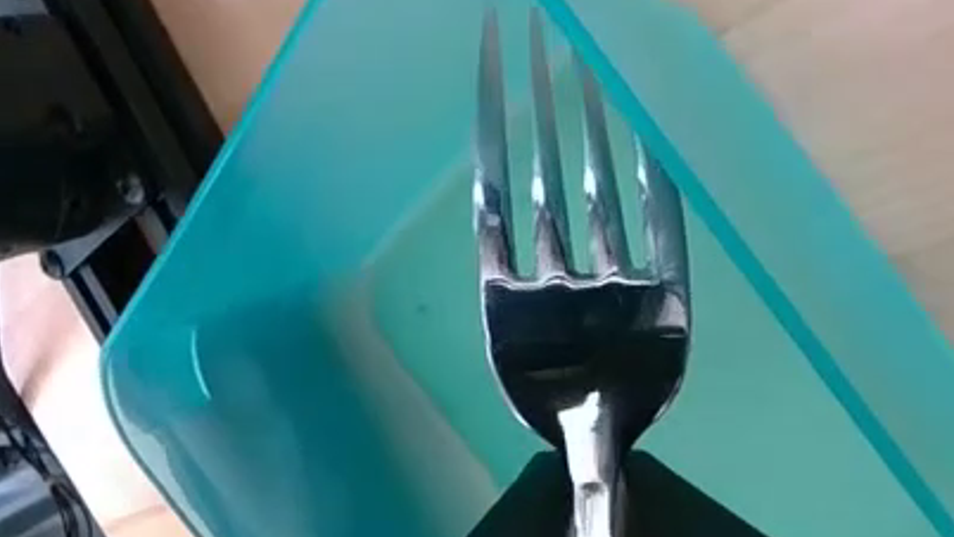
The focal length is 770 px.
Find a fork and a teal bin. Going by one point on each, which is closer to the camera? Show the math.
Fork: pixel (589, 329), depth ~ 9.8 cm
Teal bin: pixel (331, 445), depth ~ 18.4 cm
Comparison: 9.8 < 18.4
Closer: fork
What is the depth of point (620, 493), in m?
0.094
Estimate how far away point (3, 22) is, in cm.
16.0
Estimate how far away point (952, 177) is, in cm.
12.7
